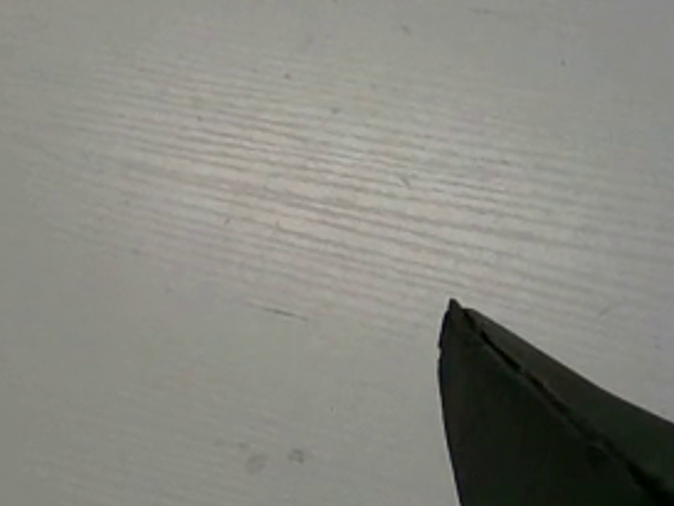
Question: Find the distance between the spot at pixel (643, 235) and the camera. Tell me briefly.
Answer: 36.5 cm or so.

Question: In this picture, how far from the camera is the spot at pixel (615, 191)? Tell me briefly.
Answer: Close to 36.8 cm.

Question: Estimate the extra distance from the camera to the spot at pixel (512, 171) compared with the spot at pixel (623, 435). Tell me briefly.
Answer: 27.2 cm farther.

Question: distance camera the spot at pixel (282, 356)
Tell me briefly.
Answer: 36.2 cm.

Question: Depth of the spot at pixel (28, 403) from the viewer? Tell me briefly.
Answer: Roughly 36.3 cm.

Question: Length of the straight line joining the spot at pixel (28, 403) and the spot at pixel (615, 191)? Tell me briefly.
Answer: Looks like 23.4 cm.

